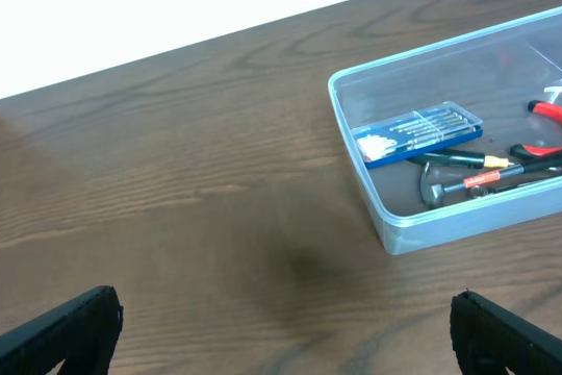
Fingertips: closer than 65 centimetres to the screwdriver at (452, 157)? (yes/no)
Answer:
yes
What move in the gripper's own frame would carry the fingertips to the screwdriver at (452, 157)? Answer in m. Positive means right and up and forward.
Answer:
0.179, -0.059, 0.271
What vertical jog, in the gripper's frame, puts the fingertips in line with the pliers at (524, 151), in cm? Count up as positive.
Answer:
-5.0
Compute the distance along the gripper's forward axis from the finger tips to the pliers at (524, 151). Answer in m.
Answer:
0.267
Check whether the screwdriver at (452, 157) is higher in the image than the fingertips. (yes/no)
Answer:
yes
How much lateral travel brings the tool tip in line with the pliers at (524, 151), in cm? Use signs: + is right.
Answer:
25.2
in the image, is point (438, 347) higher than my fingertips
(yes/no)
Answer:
no
